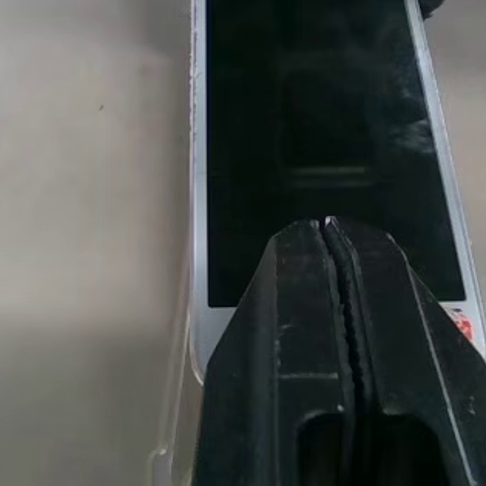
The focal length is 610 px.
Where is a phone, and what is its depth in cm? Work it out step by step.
Pixel: (318, 116)
Edges: (191, 156), (447, 138)
Size in the image = sqrt((447 - 191)**2 + (156 - 138)**2) = 257 px
Actual size ~ 5.3 cm
Depth = focal length * actual size / size in the image = 610 * 5.3 / 257 = 12.6 cm
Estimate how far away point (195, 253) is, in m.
0.114
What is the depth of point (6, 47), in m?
0.162
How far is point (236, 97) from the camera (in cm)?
13.0
